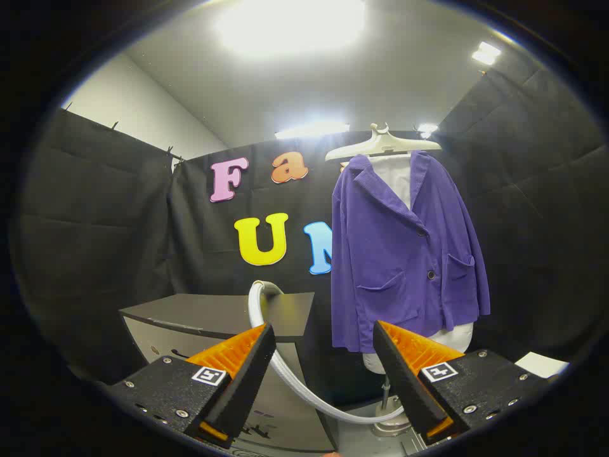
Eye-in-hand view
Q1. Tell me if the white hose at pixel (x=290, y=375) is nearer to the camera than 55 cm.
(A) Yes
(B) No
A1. (A)

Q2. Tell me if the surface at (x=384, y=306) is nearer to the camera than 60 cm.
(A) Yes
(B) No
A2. (A)

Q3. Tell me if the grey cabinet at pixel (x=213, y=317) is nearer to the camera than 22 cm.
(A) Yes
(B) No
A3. (B)

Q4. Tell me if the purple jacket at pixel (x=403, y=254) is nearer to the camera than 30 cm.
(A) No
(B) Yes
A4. (A)

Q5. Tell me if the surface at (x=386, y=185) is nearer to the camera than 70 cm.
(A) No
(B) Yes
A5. (B)

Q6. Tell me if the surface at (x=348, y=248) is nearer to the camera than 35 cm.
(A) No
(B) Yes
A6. (A)

